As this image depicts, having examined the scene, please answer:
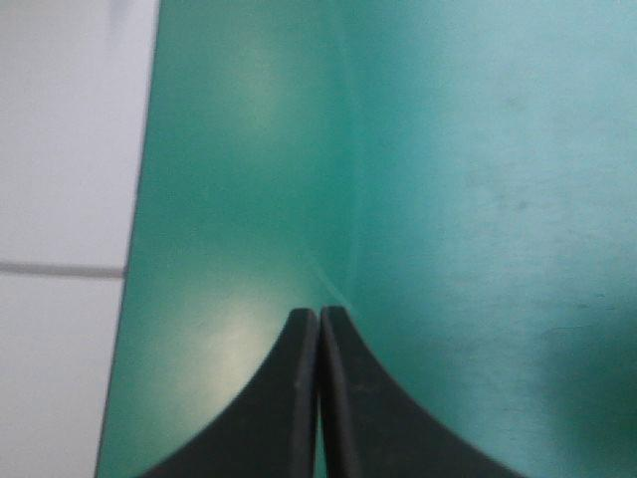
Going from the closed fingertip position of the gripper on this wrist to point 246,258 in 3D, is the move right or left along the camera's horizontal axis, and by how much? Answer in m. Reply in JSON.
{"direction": "left", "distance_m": 0.048}

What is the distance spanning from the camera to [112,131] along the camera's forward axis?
0.389 meters

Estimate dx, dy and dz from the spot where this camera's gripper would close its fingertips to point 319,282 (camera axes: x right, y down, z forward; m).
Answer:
(0.002, 0.013, 0.202)

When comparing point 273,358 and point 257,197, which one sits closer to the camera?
point 273,358

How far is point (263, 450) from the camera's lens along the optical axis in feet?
0.208

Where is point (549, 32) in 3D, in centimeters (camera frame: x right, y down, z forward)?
(16.2, -12.5, 34.3)

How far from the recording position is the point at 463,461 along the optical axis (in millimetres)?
60

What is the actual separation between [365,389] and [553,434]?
266mm

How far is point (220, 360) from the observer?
324mm

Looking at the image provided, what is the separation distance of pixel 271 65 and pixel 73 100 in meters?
0.167

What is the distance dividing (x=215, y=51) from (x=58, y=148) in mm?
148

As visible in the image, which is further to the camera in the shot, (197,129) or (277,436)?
(197,129)

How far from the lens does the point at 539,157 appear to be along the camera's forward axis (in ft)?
1.060

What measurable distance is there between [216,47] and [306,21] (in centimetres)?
7.2

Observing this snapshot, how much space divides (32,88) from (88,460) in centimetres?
29.3

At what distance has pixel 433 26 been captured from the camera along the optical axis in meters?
0.357

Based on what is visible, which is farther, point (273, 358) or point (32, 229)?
point (32, 229)

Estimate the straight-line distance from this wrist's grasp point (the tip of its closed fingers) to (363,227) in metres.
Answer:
0.211

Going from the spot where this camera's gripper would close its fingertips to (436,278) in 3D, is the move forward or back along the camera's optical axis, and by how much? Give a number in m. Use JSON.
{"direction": "forward", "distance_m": 0.198}

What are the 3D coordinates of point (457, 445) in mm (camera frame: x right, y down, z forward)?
(19, 30, 65)

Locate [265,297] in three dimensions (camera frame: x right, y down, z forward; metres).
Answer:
(-0.033, 0.055, 0.325)

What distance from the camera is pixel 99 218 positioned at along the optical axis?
0.374 m

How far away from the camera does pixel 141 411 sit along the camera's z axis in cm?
32.9

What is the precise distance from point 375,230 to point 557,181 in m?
0.120

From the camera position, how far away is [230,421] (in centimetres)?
7.2
